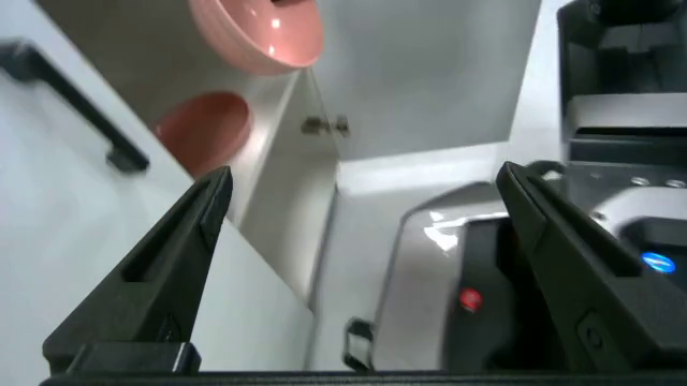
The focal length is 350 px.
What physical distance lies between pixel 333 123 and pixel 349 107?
53 mm

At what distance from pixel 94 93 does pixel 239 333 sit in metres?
0.282

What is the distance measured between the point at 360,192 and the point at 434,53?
1.337 ft

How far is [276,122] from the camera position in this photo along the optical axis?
1.764 feet

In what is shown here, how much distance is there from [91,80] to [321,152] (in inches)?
23.14

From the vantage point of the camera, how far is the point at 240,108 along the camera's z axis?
1.778ft

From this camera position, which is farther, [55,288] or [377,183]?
[377,183]

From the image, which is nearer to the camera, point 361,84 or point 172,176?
point 172,176

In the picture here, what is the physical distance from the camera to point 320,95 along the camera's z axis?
684 millimetres

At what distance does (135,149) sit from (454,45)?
0.541 metres

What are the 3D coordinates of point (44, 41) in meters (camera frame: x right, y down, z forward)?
(-0.170, -0.089, 0.199)

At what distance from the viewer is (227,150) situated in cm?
49.5

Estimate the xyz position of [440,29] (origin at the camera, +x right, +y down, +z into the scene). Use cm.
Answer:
(15.8, -27.8, 58.3)

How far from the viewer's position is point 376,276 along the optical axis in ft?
2.561

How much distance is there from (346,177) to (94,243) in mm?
749

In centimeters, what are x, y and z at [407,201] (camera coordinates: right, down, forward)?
(15.7, 0.9, 89.1)

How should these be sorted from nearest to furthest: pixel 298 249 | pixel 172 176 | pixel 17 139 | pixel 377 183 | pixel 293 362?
pixel 17 139, pixel 172 176, pixel 293 362, pixel 298 249, pixel 377 183

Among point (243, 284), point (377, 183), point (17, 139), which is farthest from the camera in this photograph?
point (377, 183)

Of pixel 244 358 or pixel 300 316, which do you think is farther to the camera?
pixel 300 316

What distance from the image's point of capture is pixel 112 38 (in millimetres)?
655

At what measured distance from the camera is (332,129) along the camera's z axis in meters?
0.748

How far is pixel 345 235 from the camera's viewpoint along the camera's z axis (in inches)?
33.62

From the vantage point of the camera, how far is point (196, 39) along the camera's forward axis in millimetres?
631
